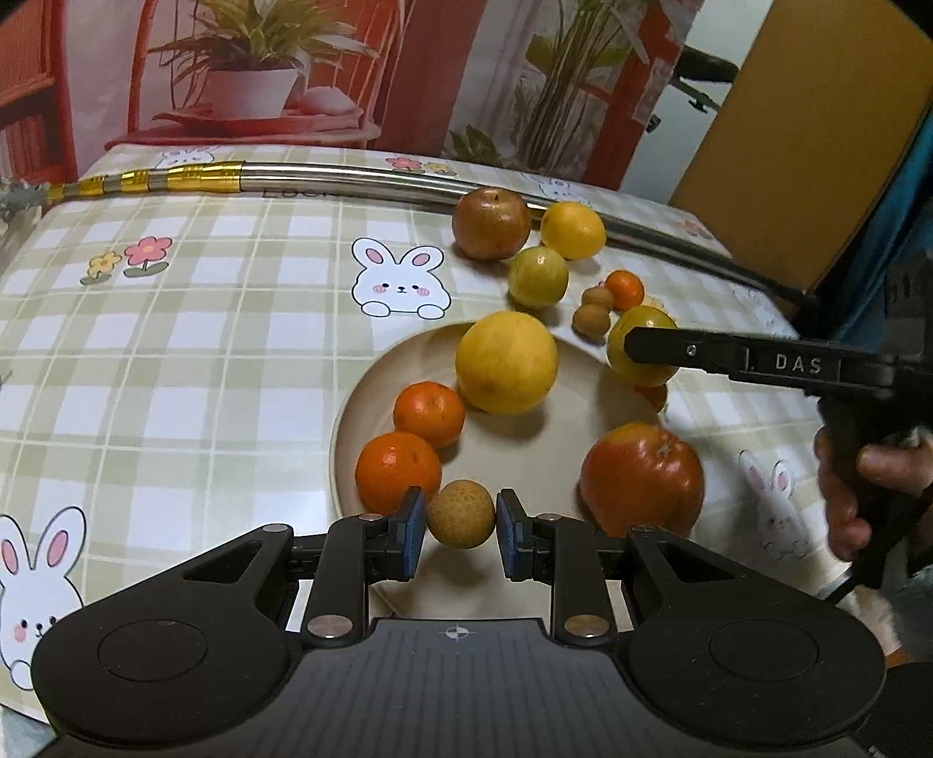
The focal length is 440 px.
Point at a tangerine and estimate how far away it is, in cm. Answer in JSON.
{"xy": [396, 462], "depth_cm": 17.8}
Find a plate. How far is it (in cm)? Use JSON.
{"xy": [532, 453], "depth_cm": 24.0}
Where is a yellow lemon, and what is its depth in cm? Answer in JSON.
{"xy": [571, 227], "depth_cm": 35.8}
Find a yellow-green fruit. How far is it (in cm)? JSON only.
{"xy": [539, 274], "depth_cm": 30.0}
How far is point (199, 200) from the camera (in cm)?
31.8
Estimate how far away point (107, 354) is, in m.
0.205
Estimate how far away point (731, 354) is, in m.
0.180
